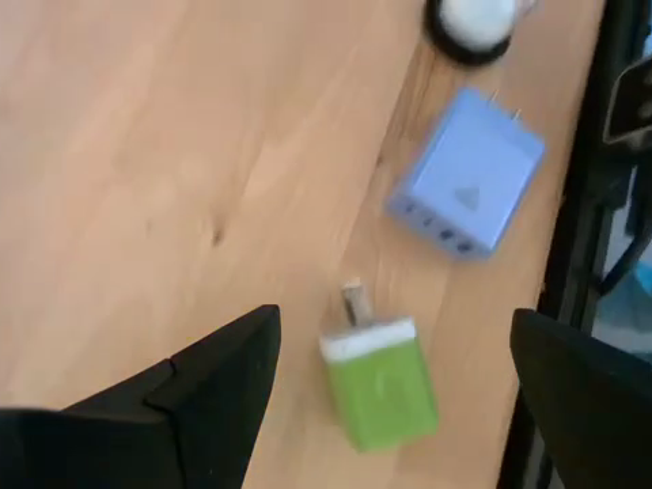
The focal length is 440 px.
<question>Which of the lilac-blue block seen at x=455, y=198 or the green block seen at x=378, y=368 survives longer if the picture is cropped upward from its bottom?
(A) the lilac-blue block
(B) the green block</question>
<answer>(A)</answer>
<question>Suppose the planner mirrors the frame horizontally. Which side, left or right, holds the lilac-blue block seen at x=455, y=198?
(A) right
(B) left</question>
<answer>(B)</answer>
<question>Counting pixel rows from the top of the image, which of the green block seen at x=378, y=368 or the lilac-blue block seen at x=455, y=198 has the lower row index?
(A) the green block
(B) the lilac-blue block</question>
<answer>(B)</answer>
